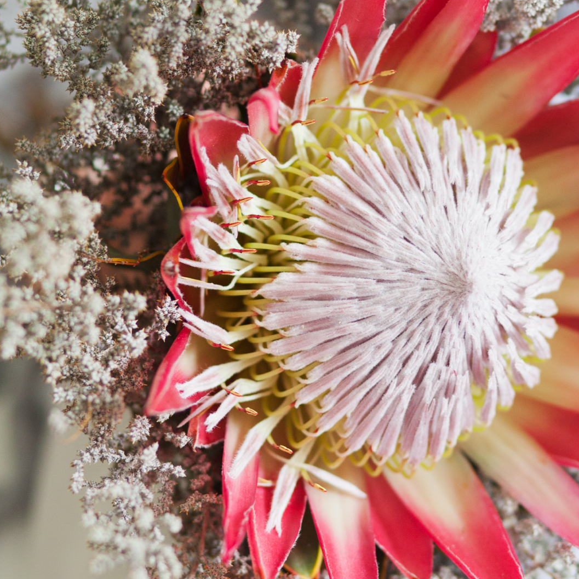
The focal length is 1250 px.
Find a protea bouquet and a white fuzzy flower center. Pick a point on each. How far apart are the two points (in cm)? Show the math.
Protea bouquet: pixel (437, 296), depth: about 29.8 cm
White fuzzy flower center: pixel (418, 290), depth: about 29.8 cm
Offset in the image plane: about 0.5 cm
Depth offset = 29.8 - 29.8 = 0.0 cm
Straight-line distance = sqrt(offset in the image plane^2 + depth offset^2) = sqrt(0.5^2 + 0.0^2) = 0.5 cm
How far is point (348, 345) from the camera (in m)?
0.299
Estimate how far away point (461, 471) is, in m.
0.323
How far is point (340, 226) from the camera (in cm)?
30.1
